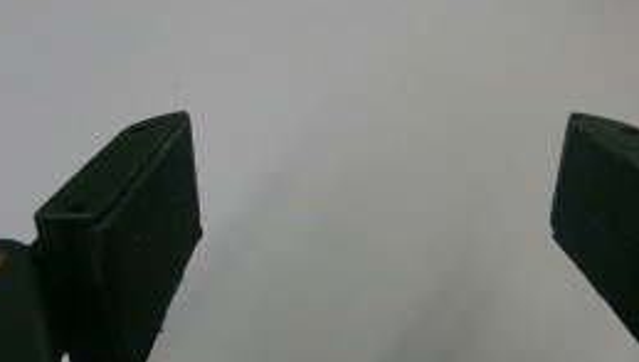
Input: Which one's nearer, pixel 324,112 or pixel 489,286?
Options: pixel 324,112 | pixel 489,286
Output: pixel 489,286
Input: Depth of pixel 519,272 from the viewer?
Options: 0.026 meters | 0.087 meters | 0.158 meters | 0.048 meters
Output: 0.158 meters
Input: I want to know how far pixel 324,112 is from pixel 489,286.
Options: 0.187 meters | 0.089 meters
Output: 0.089 meters
Input: Which is nearer to us in this shot, pixel 203,274 or pixel 573,341?
Options: pixel 203,274 | pixel 573,341
Output: pixel 573,341
Input: Is pixel 117,72 nearer than 0.6 meters to the camera or not?
Options: Yes | No
Output: Yes
Input: Checking: how far is pixel 440,114 from my camera right now?
Options: 0.419 meters | 0.198 meters
Output: 0.198 meters
Input: Now find how far pixel 117,72 is from pixel 203,274.
Options: 0.110 meters | 0.212 meters
Output: 0.110 meters
Input: Tell me how far it is between pixel 440,114 and pixel 573,341.
Options: 0.091 meters | 0.166 meters | 0.027 meters | 0.049 meters
Output: 0.091 meters
